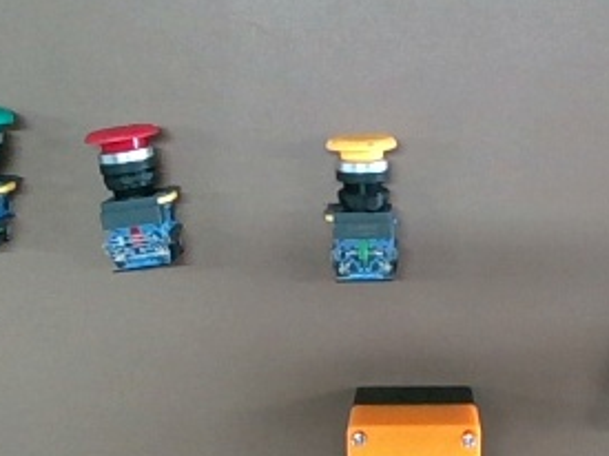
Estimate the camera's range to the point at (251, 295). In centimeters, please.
about 51.6 cm

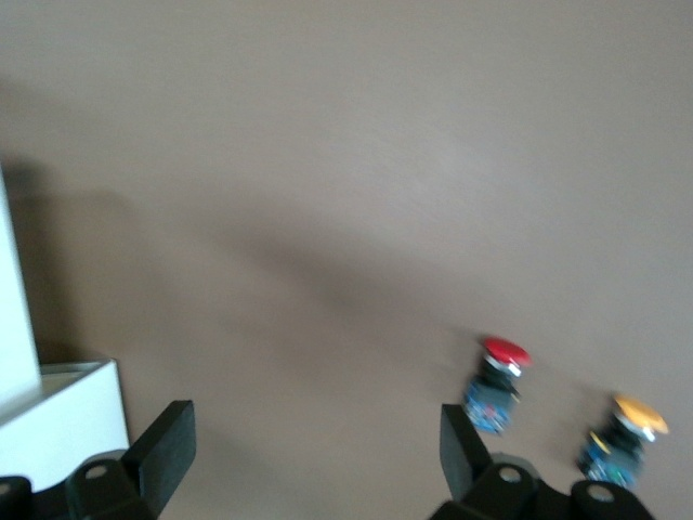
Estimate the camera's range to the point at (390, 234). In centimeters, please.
about 37.4 cm

